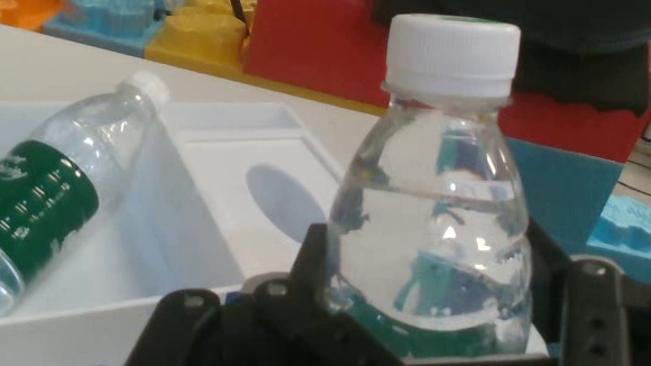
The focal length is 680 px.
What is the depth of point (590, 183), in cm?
105.6
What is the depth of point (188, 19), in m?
1.05
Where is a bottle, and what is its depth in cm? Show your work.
Location: (8, 225)
Edges: (6, 157), (78, 229)
Apparent size = √((78 - 6)² + (229 - 157)²) = 102 px
Actual size ≈ 5.6 cm
Distance from the camera = focal length × actual size / apparent size = 680 × 5.6 / 102 = 37.3 cm
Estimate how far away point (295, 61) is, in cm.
99.7
